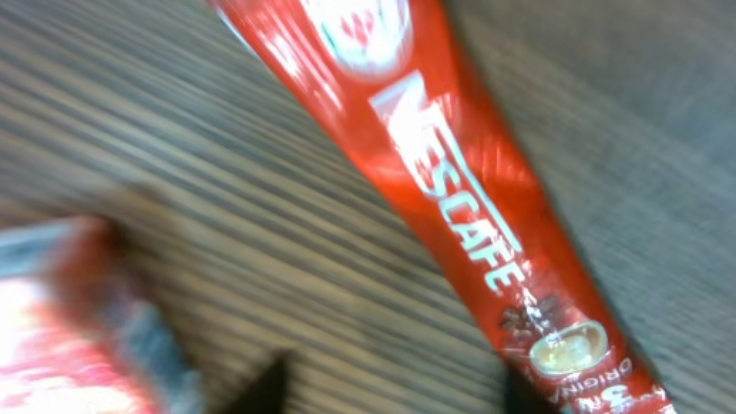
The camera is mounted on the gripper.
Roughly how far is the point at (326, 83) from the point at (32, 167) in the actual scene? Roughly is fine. 3 in.
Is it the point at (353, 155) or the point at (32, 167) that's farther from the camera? The point at (32, 167).
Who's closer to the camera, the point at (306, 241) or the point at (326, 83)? The point at (326, 83).
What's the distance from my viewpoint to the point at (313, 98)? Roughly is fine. 3 in.
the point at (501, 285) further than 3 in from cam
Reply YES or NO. YES.
